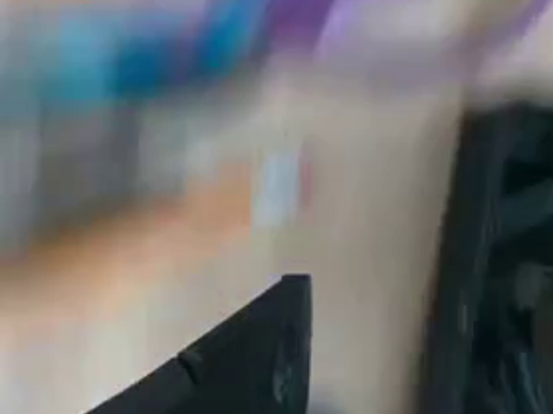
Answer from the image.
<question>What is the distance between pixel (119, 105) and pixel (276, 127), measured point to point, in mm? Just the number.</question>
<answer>44</answer>
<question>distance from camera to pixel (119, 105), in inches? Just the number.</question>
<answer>7.5</answer>
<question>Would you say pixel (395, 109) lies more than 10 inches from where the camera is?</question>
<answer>no</answer>
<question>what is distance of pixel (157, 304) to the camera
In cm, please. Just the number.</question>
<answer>19.4</answer>
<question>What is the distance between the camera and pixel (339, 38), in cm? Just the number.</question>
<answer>19.2</answer>
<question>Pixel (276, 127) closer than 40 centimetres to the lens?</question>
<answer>yes</answer>
